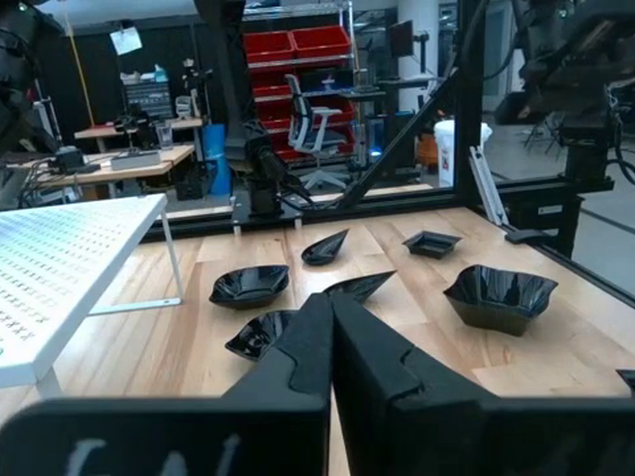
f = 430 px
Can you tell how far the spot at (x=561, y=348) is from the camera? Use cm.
Looks like 38.4cm.
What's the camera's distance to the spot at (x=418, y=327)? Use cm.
Close to 42.8cm.
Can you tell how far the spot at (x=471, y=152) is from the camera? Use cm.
Its depth is about 75.1cm.
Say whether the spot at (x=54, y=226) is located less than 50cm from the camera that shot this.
Yes.
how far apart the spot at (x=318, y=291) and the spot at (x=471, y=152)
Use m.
Around 0.409m.
